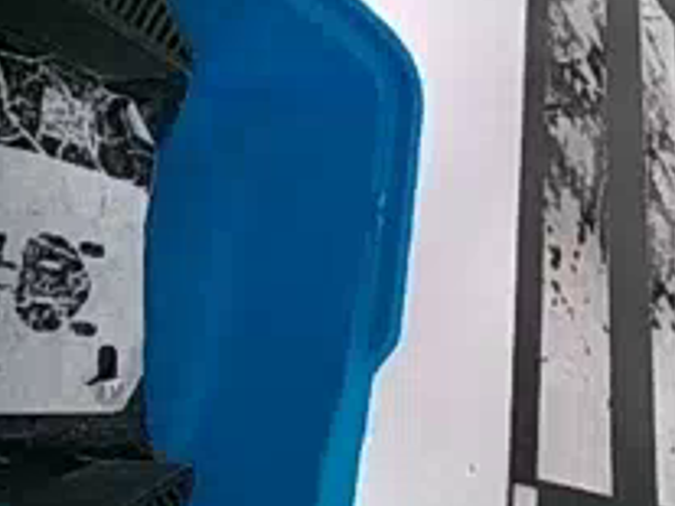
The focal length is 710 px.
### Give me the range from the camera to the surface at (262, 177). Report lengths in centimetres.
27.6

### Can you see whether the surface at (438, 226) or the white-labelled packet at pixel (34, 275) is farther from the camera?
surface at (438, 226)

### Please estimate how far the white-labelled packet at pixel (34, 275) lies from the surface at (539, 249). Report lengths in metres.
1.817

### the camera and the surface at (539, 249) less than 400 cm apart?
yes

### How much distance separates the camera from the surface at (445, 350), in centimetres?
37.0

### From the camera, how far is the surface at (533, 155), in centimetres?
199.2

